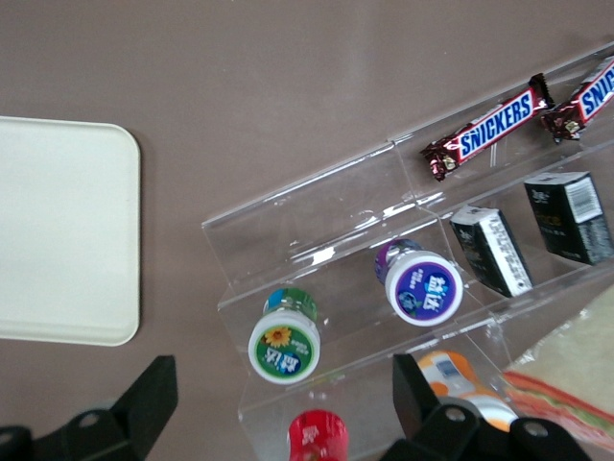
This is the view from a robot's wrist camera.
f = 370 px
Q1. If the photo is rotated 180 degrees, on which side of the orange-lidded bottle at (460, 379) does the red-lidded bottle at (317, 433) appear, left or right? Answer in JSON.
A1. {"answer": "right"}

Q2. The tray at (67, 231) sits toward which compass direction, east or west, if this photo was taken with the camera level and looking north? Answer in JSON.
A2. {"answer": "west"}

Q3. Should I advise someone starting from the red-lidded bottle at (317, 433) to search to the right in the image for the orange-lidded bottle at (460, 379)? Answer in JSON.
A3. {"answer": "yes"}

